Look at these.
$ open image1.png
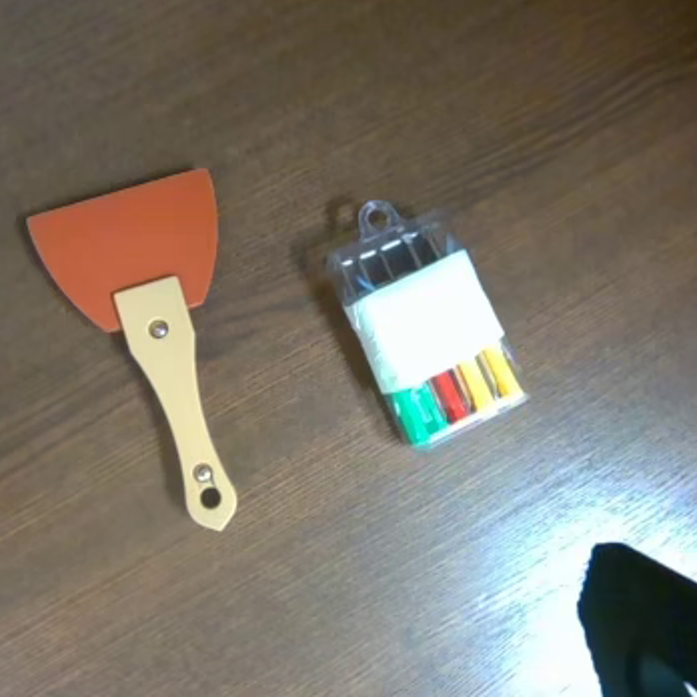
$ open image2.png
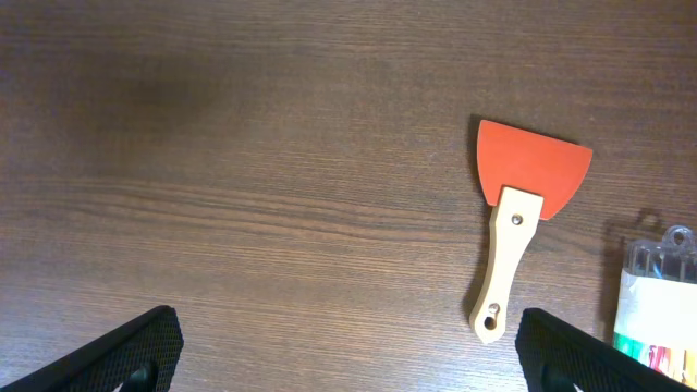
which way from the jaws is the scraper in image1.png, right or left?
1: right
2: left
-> 2
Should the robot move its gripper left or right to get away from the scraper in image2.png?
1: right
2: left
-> 2
